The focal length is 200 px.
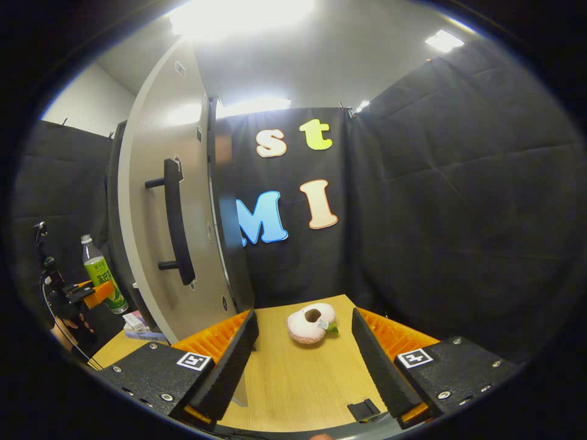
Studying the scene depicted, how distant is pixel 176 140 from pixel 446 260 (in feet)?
2.810

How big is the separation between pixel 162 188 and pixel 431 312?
943 millimetres

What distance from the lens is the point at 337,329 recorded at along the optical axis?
0.561 meters

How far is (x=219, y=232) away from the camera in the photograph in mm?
436

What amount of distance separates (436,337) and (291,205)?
3.348 ft

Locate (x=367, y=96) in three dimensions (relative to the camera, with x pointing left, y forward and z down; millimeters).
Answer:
(-1007, 2085, -2000)

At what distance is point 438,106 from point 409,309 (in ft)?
3.297

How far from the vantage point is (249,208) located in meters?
0.995

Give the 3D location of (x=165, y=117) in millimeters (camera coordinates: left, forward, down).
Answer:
(175, 186, -158)

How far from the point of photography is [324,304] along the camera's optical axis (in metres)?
0.654

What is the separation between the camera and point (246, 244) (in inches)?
38.16

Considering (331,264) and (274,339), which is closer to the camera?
(274,339)

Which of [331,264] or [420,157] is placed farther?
[331,264]

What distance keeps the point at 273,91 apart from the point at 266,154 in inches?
72.43

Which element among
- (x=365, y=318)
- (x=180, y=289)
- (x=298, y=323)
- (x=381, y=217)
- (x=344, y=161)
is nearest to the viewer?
(x=365, y=318)

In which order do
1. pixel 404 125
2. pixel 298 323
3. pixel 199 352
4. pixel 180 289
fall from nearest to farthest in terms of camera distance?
pixel 199 352 < pixel 180 289 < pixel 298 323 < pixel 404 125

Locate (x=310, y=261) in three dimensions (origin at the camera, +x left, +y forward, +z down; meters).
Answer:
(-0.085, 0.975, 0.240)

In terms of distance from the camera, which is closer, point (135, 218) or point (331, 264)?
point (135, 218)

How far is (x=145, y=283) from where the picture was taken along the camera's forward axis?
0.131 meters

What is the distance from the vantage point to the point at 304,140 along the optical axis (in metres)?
1.085

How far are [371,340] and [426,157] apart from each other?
79.1cm

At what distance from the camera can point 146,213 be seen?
0.152 meters

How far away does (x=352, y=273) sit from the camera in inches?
39.45
